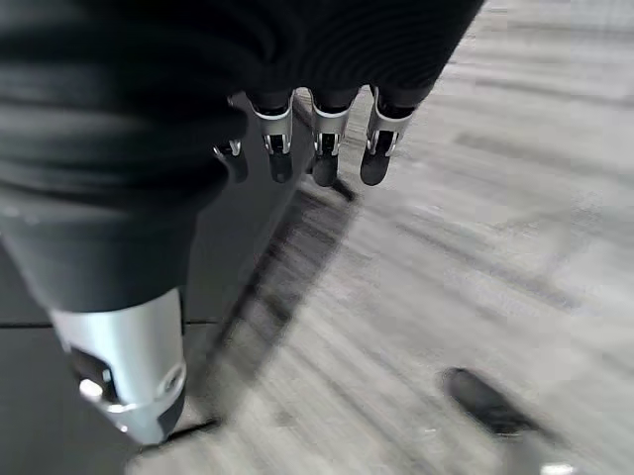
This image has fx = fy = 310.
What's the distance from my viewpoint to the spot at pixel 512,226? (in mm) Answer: 571 millimeters.
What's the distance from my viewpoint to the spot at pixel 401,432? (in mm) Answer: 586 millimeters.
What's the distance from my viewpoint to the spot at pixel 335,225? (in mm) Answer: 761 millimeters.
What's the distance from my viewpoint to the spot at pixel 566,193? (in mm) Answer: 541 millimeters.
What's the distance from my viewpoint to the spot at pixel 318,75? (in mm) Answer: 71 millimeters.
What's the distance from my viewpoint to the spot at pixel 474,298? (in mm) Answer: 576 millimeters.
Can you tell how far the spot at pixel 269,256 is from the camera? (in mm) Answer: 849 millimeters.
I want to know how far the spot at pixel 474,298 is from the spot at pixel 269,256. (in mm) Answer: 491 millimeters.
